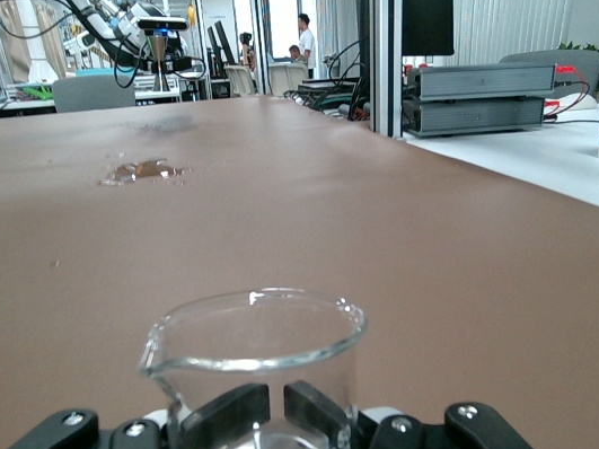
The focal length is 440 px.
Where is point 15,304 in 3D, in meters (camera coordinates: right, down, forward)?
(-0.192, 0.054, 0.298)

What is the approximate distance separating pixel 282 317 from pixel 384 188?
356mm

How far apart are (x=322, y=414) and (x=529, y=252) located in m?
0.269

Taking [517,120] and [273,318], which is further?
[517,120]

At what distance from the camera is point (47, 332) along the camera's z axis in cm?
26.3

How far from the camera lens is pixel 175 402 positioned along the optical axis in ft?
0.333

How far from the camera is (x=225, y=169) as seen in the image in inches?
24.38

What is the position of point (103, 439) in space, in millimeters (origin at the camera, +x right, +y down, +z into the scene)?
(-48, 53, 108)

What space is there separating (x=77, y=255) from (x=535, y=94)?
79.1 cm

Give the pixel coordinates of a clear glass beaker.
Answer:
(253, 373)

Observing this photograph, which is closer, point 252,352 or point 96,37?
point 252,352

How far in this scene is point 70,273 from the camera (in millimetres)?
338

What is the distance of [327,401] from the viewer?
109 mm

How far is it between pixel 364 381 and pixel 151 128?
100.8 centimetres

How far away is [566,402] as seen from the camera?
0.184 metres

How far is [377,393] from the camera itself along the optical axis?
198 mm

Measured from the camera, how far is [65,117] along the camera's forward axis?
57.53 inches

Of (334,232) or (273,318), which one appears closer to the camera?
(273,318)
